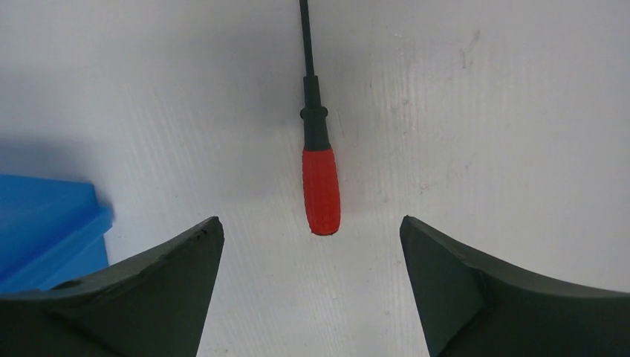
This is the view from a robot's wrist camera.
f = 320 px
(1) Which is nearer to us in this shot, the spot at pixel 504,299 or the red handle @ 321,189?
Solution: the spot at pixel 504,299
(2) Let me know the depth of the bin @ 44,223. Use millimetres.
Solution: 180 millimetres
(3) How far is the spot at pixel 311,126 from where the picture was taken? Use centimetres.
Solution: 19.4 centimetres
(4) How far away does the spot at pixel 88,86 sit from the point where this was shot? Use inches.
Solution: 7.8 inches
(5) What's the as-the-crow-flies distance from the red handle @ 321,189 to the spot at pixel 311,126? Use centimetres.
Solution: 3.9 centimetres
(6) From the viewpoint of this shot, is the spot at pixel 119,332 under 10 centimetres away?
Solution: yes
